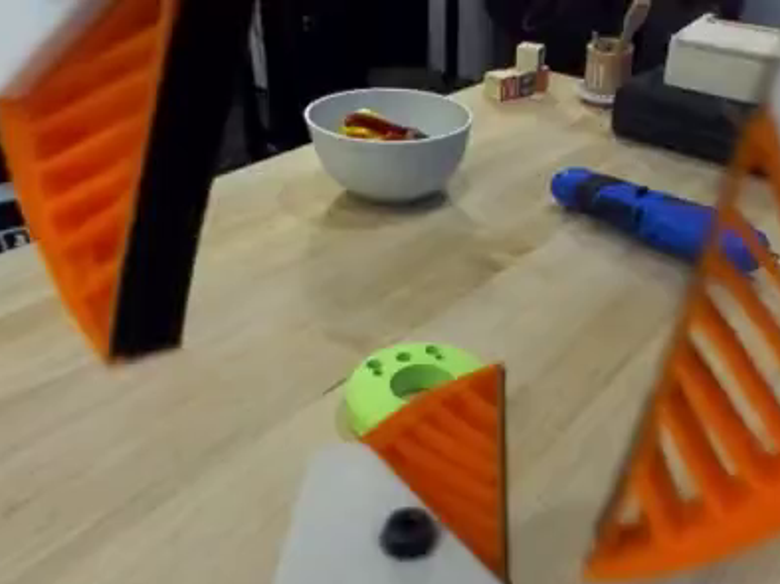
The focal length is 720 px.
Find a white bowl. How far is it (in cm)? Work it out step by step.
Location: (392, 171)
Edges: (313, 144), (466, 144)
Span in the image = 466 - 313 = 153 px
Actual span: about 13.2 cm
Distance from the camera = focal length * actual span / span in the image = 720 * 13.2 / 153 = 62.1 cm
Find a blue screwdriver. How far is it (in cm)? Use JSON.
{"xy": [656, 216], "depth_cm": 60.3}
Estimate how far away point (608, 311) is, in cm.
54.0
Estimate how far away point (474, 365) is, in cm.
44.3
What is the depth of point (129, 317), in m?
0.172
